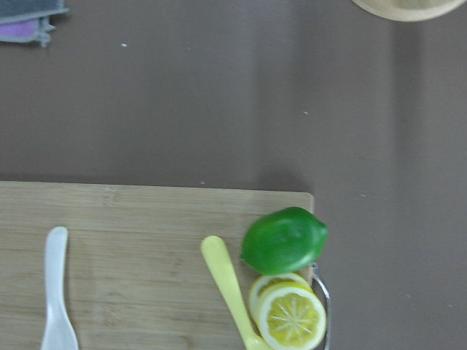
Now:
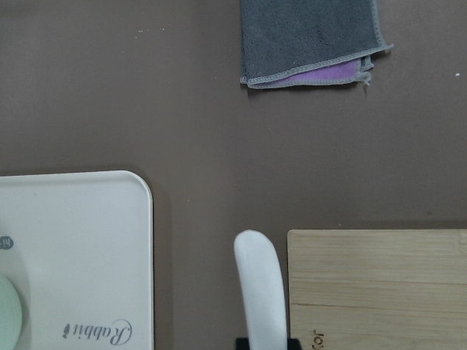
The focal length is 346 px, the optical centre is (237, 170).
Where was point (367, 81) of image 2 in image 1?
[44, 42]
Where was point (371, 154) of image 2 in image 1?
[50, 113]
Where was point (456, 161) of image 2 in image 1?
[118, 124]
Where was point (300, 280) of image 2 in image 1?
out of view
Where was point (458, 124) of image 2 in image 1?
[122, 91]
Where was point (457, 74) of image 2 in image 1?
[124, 44]
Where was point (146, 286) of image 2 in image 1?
out of view
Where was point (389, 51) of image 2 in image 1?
[70, 15]
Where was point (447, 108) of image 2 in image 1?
[114, 76]
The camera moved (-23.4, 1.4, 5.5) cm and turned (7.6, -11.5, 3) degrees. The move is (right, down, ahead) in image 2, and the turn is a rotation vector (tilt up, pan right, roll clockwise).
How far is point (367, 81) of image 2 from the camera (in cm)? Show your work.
Same point in image 1: (44, 42)
Lens distortion: small
Without the rotation = (44, 42) rotated by (-7.6, 11.5, -3) degrees = (127, 108)
Disparity in x = 127 - 367 = -240 px
Pixels from centre = 127 - 237 = -110 px
Depth = (focal length × move right - pixels from centre × move ahead) / disparity = (346 × (-23.4) - (-110) × 5.5) / (-240) = (-8096.4 - (-605)) / (-240) = -7491.4 / (-240) = 31.2 cm
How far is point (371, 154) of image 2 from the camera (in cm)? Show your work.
Same point in image 1: (50, 113)
Lens distortion: small
Without the rotation = (50, 113) rotated by (-7.6, 11.5, -3) degrees = (132, 169)
Disparity in x = 132 - 371 = -239 px
Pixels from centre = 132 - 237 = -105 px
Depth = (focal length × move right - pixels from centre × move ahead) / disparity = (346 × (-23.4) - (-105) × 5.5) / (-239) = (-8096.4 - (-577.5)) / (-239) = -7518.9 / (-239) = 31.5 cm
